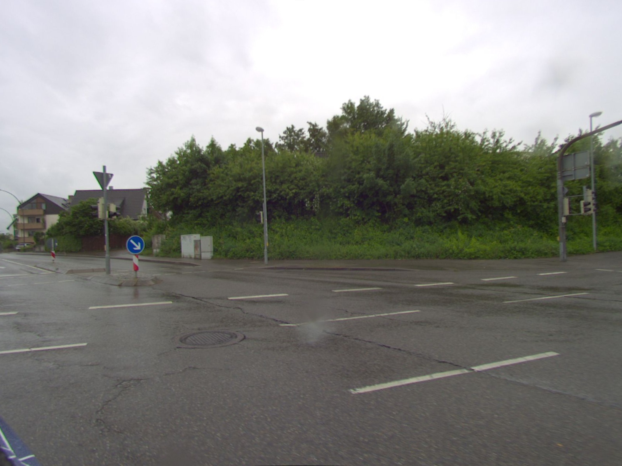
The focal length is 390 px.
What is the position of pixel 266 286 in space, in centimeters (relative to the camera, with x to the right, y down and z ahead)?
(-138, 162, 1193)

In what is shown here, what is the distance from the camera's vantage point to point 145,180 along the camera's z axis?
34.1 meters

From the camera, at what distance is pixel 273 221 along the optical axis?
1064 inches

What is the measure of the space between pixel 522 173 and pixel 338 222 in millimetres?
13583

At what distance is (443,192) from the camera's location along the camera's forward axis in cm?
2544

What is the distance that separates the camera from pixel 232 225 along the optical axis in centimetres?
2889

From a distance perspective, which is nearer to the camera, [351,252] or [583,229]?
[351,252]

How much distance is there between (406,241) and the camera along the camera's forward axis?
22.8 meters

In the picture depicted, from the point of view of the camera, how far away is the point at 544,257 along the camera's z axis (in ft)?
70.7

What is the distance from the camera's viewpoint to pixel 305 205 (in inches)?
1015

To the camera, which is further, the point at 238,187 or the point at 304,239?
the point at 238,187

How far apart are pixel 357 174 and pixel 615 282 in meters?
16.4

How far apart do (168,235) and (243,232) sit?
851 cm

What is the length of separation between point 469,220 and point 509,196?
2.80 m

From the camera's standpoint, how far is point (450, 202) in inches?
978

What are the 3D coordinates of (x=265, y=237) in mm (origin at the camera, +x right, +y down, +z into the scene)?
(-2959, 247, 25102)

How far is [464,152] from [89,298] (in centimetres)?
2272

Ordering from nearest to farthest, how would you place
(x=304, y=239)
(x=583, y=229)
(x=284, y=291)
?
(x=284, y=291), (x=304, y=239), (x=583, y=229)

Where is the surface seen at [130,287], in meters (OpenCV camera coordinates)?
(-5.67, 1.66, 12.03)

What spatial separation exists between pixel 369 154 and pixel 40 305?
2459 cm

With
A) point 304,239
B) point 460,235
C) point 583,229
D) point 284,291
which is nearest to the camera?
point 284,291

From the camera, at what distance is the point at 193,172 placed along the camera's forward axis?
1239 inches

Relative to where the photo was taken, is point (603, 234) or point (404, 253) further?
point (603, 234)
